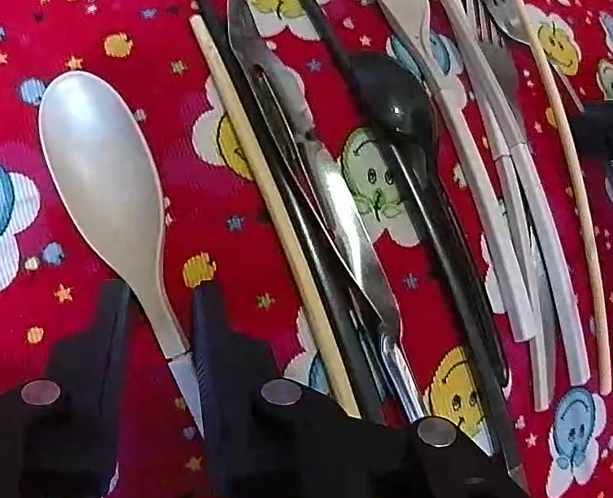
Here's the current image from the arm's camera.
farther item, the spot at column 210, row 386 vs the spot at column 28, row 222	The spot at column 28, row 222.
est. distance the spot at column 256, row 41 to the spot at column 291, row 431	0.121 m.
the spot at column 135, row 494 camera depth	0.112 m.
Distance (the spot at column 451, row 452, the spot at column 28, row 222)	0.112 m.
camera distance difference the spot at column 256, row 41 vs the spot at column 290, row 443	0.076 m.
